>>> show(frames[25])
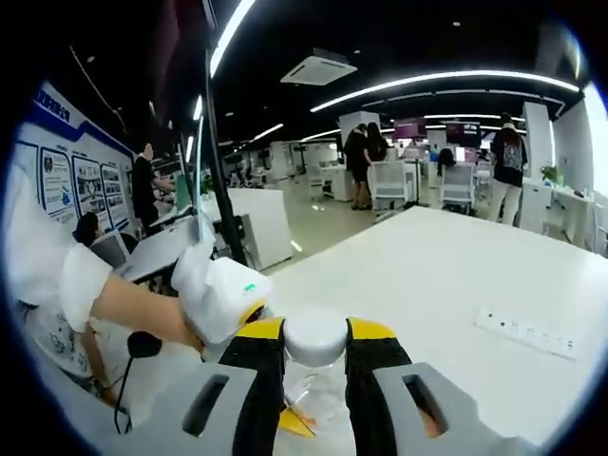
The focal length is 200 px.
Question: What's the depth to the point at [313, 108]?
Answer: 4.63 metres

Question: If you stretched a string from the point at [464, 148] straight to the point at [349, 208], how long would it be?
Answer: 2.40 metres

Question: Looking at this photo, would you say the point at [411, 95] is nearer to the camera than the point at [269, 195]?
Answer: nope

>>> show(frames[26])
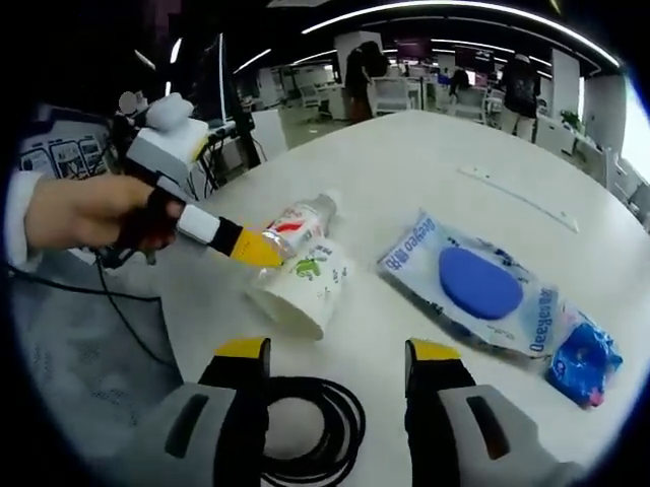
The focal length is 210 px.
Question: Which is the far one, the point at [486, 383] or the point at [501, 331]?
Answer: the point at [501, 331]

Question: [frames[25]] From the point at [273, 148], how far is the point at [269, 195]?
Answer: 3.72 metres

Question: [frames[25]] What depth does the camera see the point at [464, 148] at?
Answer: 2.24 metres

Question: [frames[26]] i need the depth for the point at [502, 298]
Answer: 0.17 metres

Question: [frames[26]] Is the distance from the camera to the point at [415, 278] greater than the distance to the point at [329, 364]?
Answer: yep

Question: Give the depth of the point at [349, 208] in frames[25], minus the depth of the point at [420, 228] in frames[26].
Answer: 3.55 metres

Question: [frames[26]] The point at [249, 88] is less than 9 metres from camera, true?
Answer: yep

